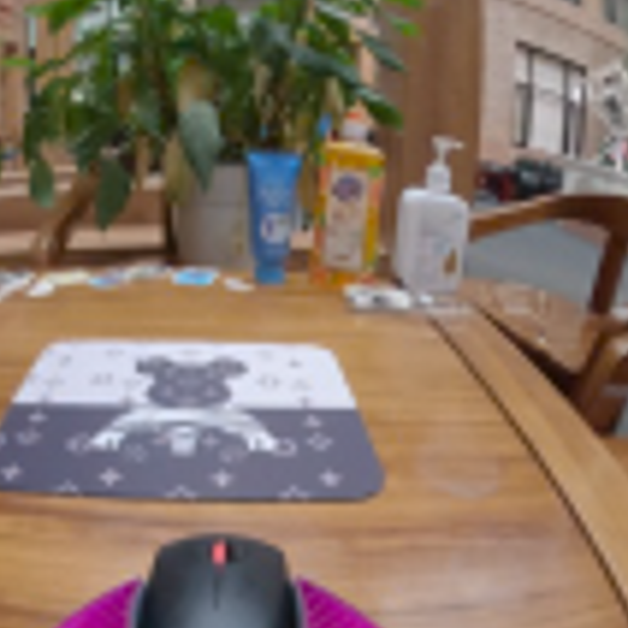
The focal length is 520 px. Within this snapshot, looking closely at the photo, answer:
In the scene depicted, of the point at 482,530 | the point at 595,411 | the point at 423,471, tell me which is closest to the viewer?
the point at 482,530

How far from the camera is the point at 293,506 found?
0.28 m

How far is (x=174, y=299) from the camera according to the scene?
1.844 feet

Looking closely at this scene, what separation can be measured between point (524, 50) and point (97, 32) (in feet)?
25.53

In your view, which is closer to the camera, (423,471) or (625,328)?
(423,471)

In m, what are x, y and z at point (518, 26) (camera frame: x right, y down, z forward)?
(3.333, -4.477, 6.511)

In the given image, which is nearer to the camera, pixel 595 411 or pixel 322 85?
pixel 595 411

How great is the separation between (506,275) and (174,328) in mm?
3133

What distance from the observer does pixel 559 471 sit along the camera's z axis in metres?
0.33

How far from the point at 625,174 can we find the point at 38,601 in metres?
6.19

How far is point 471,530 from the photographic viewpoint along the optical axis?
10.72 inches

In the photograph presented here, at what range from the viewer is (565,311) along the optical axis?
130.0 centimetres

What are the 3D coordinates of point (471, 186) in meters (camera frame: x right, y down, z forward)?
(0.564, -0.458, 1.738)

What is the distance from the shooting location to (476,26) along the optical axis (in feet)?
5.05

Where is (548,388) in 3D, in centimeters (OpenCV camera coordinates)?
(22.6, 6.1, 45.5)

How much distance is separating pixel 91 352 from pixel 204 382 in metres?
0.11

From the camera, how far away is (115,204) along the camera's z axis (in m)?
0.96

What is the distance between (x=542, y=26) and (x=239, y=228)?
8.06 meters

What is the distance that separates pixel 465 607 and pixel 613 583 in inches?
4.20

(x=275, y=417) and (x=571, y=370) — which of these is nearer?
(x=275, y=417)

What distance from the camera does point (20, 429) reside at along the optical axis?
30.2 cm

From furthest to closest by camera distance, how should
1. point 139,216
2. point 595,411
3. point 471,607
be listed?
point 139,216 → point 595,411 → point 471,607

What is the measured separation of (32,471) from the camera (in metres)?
0.27
